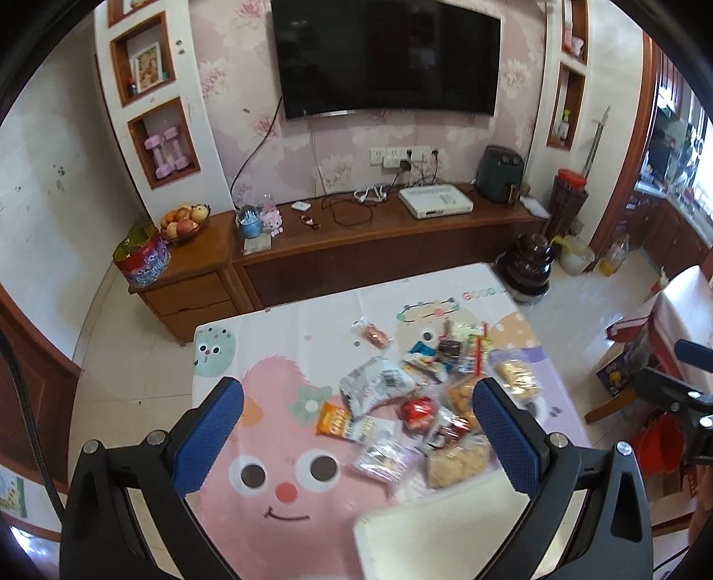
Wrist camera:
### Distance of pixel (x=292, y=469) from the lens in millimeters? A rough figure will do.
about 344 mm

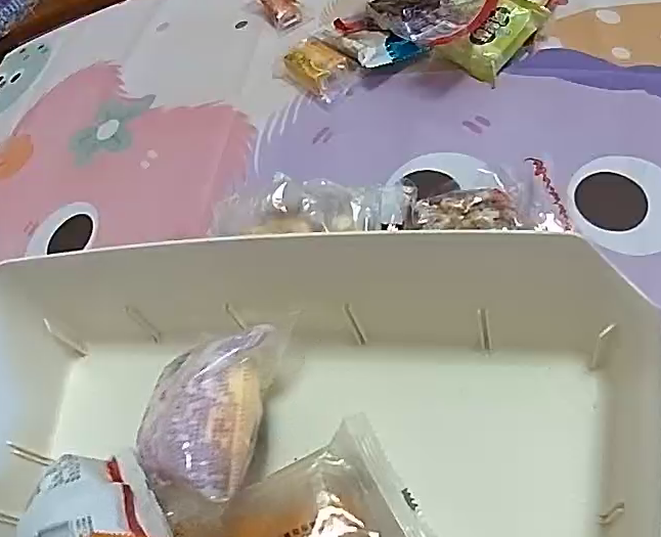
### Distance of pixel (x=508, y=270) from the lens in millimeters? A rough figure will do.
about 231 mm

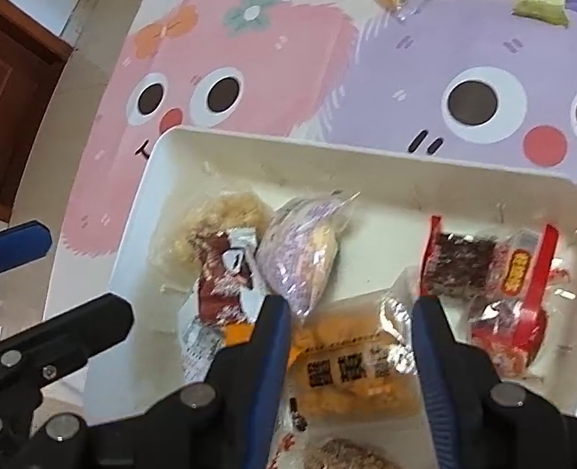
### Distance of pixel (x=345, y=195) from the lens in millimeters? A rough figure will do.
about 333 mm

